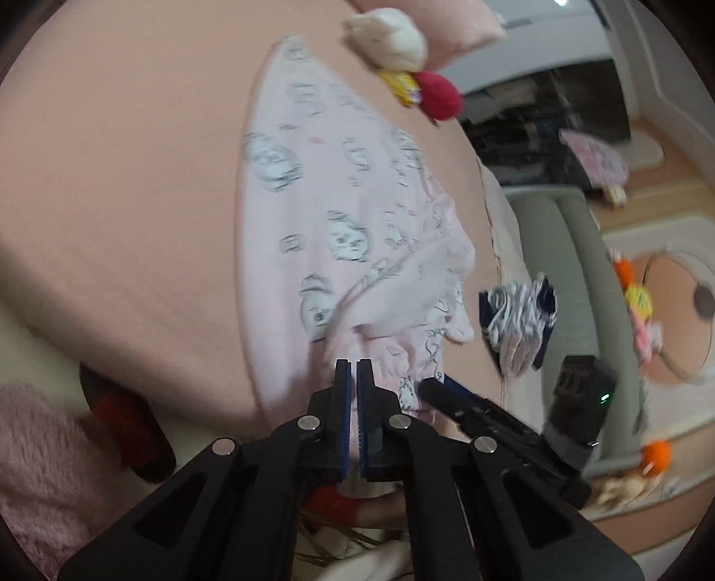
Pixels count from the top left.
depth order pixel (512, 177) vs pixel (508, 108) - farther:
pixel (512, 177)
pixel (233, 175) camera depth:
0.149 metres
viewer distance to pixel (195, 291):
0.121 metres
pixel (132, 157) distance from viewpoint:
0.098 metres
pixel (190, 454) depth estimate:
0.101 metres
